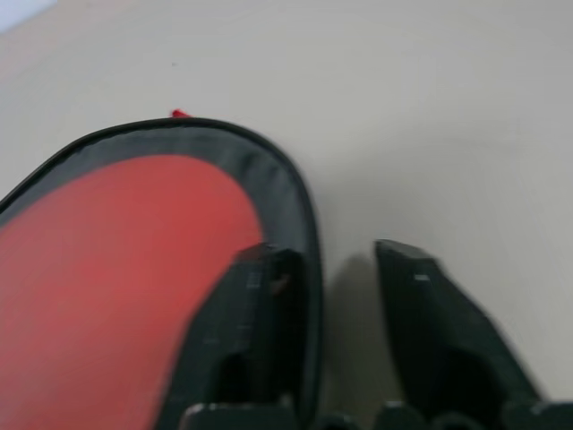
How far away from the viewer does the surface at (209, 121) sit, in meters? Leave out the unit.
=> 0.150
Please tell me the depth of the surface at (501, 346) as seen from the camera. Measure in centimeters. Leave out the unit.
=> 6.3
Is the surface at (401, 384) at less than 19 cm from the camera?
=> yes
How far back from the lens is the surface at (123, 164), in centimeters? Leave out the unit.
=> 16.2
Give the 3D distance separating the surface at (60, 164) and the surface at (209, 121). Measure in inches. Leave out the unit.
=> 3.3
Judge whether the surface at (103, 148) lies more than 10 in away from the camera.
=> no
